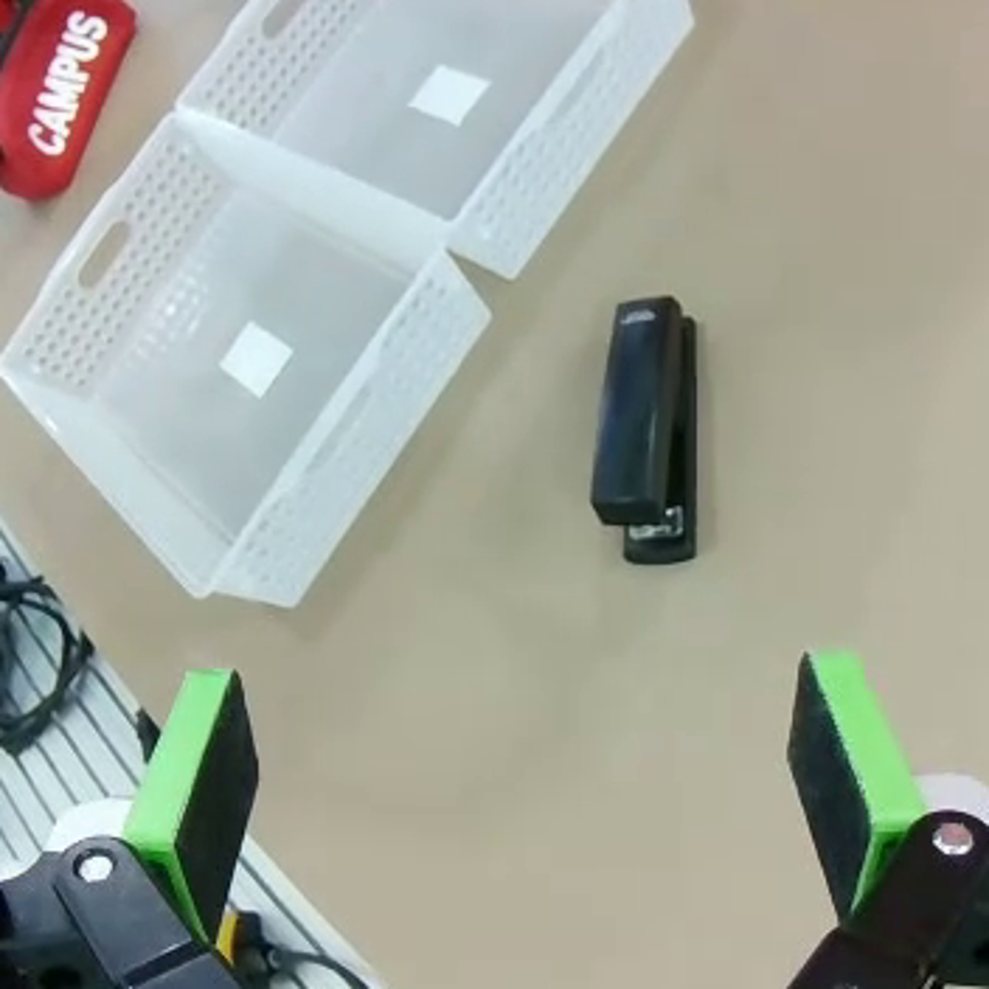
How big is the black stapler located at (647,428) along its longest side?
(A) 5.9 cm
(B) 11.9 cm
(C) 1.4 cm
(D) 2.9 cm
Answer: (B)
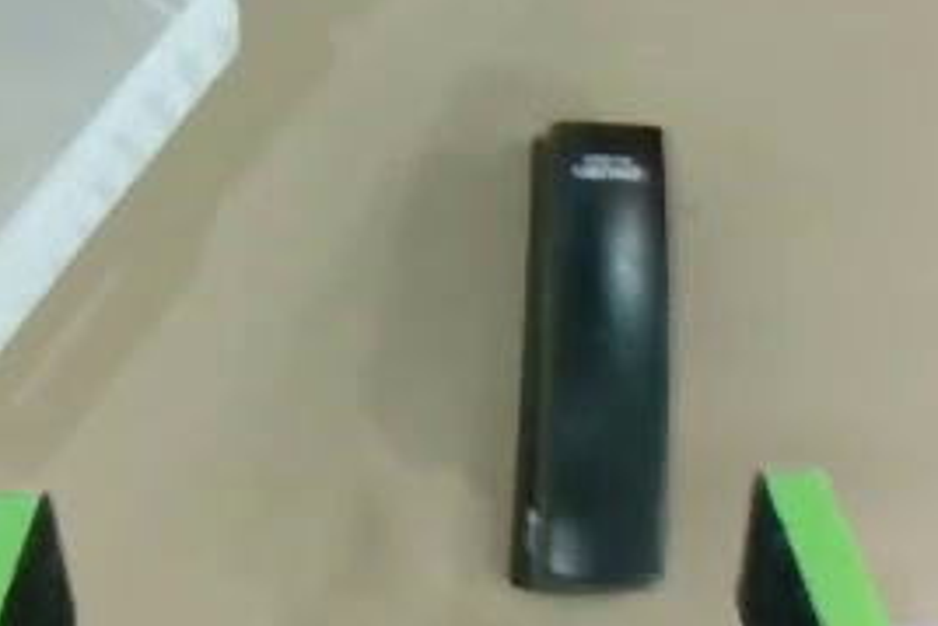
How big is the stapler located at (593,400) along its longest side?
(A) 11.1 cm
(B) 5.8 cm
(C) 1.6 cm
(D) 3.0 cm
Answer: (A)
